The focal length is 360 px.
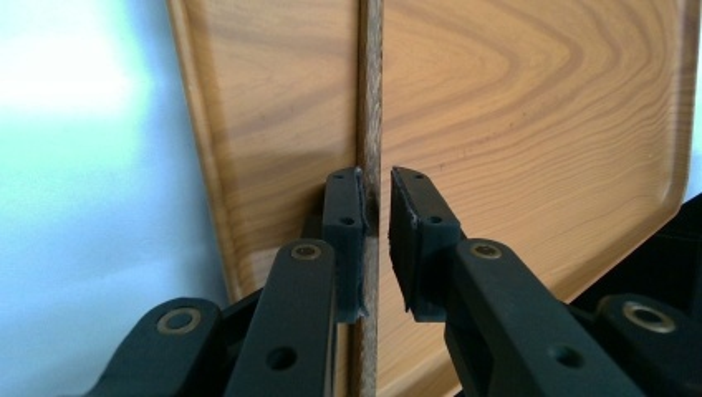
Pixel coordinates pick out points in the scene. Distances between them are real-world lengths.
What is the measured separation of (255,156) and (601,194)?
0.23 m

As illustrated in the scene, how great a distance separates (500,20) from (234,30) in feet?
0.37

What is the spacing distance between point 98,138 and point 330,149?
0.06 metres

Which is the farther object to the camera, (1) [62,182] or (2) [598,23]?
(2) [598,23]

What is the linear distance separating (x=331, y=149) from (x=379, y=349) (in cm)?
7.6

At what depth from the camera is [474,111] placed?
14.4 cm

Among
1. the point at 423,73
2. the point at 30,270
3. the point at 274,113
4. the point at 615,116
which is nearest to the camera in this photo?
the point at 30,270

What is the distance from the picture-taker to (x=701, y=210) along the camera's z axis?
0.40 m

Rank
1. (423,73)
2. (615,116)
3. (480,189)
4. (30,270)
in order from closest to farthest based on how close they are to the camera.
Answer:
(30,270), (423,73), (480,189), (615,116)

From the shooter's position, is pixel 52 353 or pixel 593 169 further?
pixel 593 169

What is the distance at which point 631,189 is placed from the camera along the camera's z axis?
0.26m

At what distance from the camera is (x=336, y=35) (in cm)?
10.6

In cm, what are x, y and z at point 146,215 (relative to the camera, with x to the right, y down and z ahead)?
(-4.9, 0.4, 8.6)

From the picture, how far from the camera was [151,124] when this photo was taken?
0.276 ft

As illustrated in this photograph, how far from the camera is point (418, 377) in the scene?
0.14m

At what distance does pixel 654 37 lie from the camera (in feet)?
0.82

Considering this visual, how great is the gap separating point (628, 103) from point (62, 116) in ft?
0.97

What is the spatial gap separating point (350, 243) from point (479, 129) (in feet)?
0.31

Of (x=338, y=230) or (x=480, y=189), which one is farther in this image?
(x=480, y=189)

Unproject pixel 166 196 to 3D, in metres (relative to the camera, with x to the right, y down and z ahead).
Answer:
(-0.045, 0.000, 0.088)

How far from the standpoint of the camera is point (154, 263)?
0.288ft

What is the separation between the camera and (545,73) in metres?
0.17

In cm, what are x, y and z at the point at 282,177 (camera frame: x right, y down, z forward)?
(-1.9, -0.6, 10.1)
